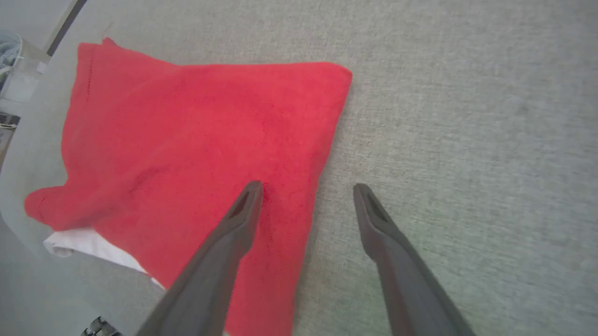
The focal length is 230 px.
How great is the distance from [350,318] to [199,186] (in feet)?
0.360

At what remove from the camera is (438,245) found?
4.11 inches

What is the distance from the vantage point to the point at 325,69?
13.0 centimetres

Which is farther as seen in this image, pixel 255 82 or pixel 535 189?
pixel 255 82

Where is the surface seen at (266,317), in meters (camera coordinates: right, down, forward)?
(-0.017, 0.079, 0.120)

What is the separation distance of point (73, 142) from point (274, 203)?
0.171 metres

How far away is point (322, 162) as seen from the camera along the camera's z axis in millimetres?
126

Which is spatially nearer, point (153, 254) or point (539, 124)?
point (539, 124)

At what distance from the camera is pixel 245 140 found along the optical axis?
13.8 centimetres

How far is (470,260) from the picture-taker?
99 millimetres

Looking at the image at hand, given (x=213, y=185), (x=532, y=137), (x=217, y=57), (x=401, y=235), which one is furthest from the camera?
(x=217, y=57)

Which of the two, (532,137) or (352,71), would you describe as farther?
(352,71)

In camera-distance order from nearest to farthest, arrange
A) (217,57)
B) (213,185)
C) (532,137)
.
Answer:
1. (532,137)
2. (213,185)
3. (217,57)

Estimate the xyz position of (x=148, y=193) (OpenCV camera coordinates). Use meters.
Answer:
(-0.098, 0.017, 0.148)

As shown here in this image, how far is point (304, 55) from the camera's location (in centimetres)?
15.7

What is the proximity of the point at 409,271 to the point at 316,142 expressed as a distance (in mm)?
76

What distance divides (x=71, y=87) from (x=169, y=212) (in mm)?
282

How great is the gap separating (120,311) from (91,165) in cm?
11.3

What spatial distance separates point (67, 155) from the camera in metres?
0.173

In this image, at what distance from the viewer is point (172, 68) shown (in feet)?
0.532

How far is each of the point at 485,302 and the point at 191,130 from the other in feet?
0.577

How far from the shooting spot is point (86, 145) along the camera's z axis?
16.6cm

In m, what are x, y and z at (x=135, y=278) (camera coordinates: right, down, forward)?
(-0.125, 0.085, 0.171)
